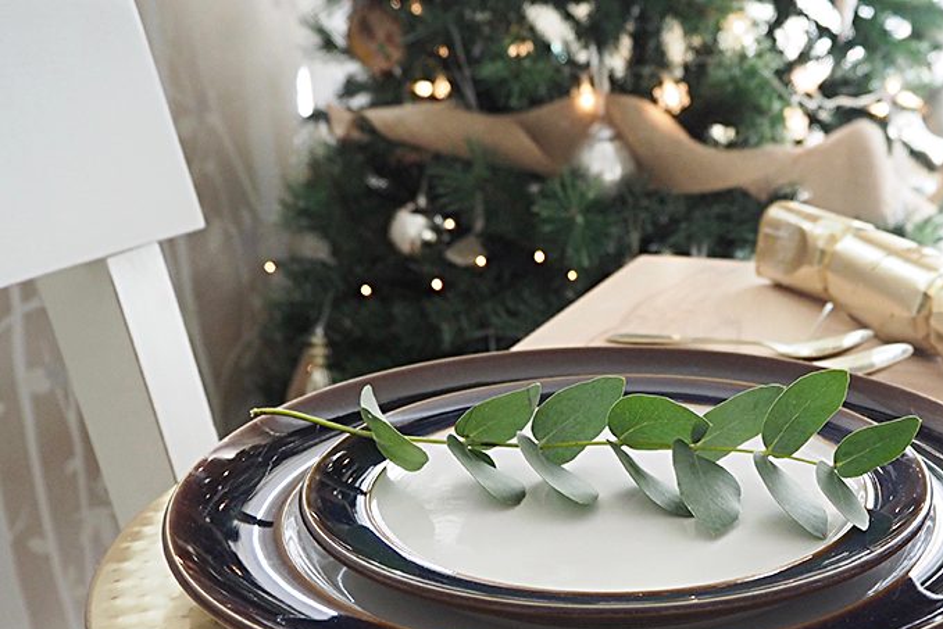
Prompt: Next: overall length of the eucalyptus sprig seen at (650, 432).
a: 114 millimeters b: 211 millimeters
Response: b

Prompt: What's the straight distance from the gold christmas cracker seen at (908, 295) over to the gold cutlery seen at (777, 347)?
a: 36 millimeters b: 68 millimeters
Response: b

Prompt: Which of these is closer to the viewer: the gold ribbon on tree seen at (670, 153) or the eucalyptus sprig seen at (650, 432)?
a: the eucalyptus sprig b: the gold ribbon on tree
Response: a

